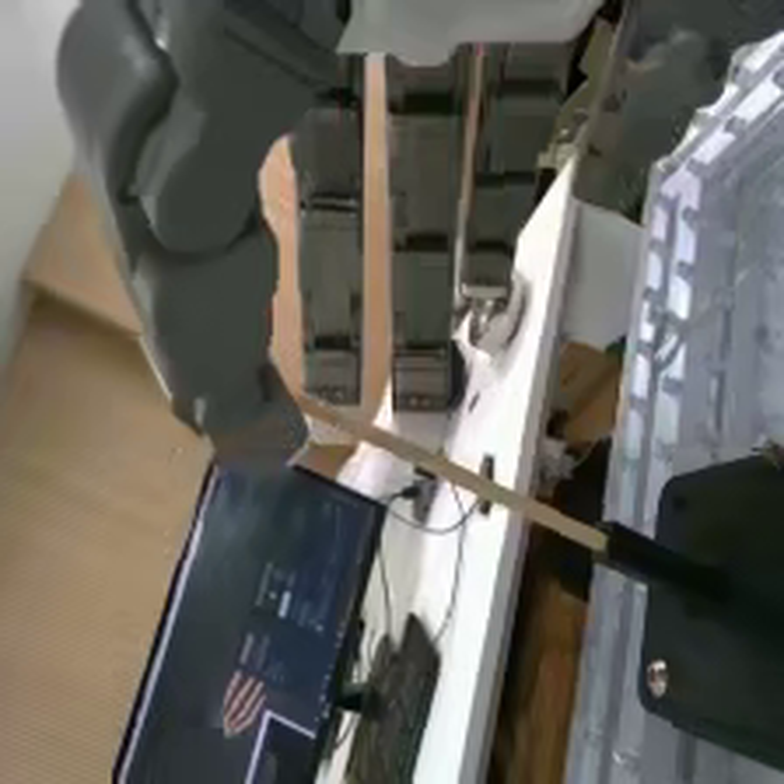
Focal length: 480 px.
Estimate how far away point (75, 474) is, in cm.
234.6
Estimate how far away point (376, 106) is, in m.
2.94
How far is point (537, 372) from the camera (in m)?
0.58
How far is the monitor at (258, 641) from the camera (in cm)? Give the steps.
Physical size ~ 32.2 cm
Edges: (165, 612), (345, 668)
Size in pixels = sqrt((345 - 165)**2 + (668 - 612)**2) = 189 px
Distance from the camera = focal length * physical size / size in pixels = 480 * 32.2 / 189 = 81.8 cm
